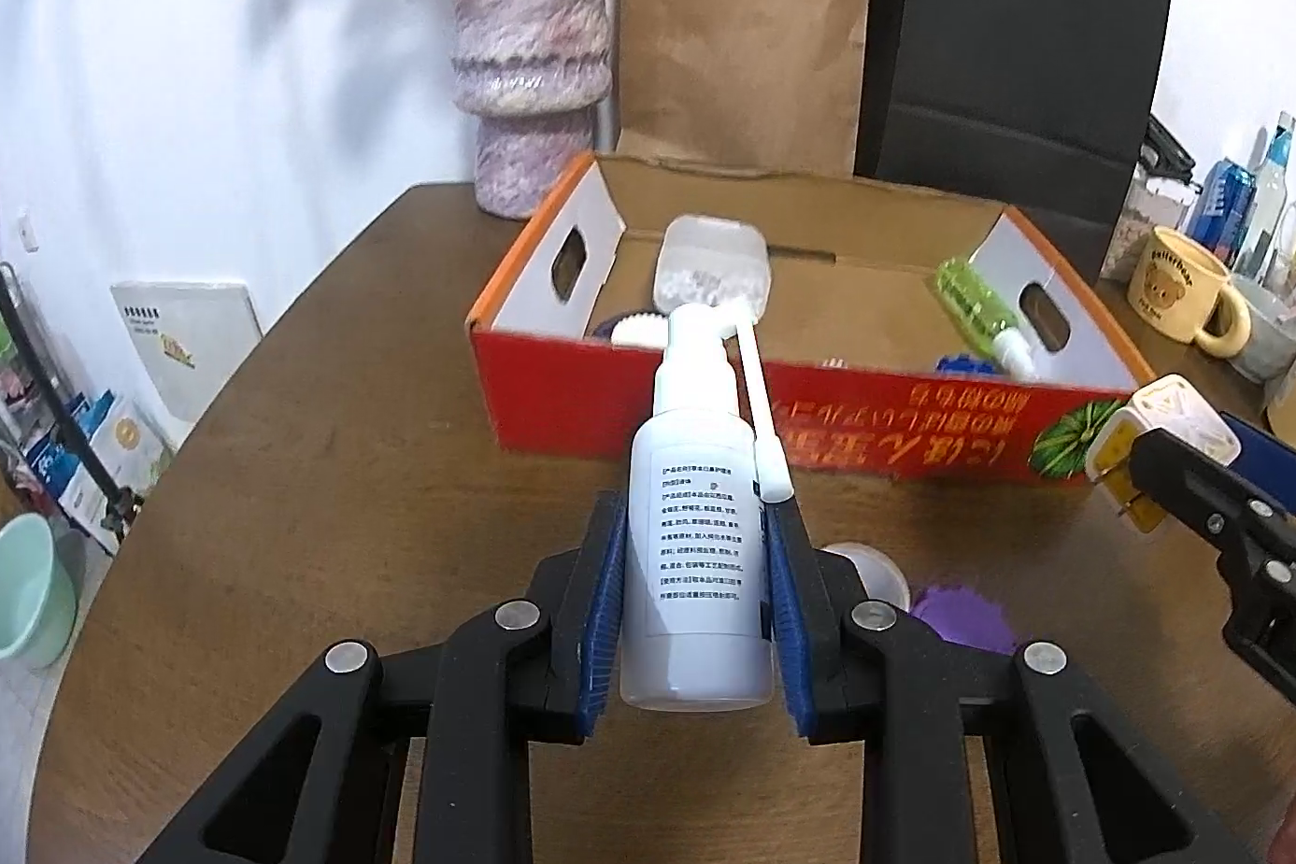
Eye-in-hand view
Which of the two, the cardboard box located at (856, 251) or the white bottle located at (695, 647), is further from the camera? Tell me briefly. Probably the cardboard box.
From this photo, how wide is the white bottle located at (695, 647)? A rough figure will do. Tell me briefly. Something like 1 inch.
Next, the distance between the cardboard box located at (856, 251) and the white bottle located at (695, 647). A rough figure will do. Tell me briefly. About 15 inches.
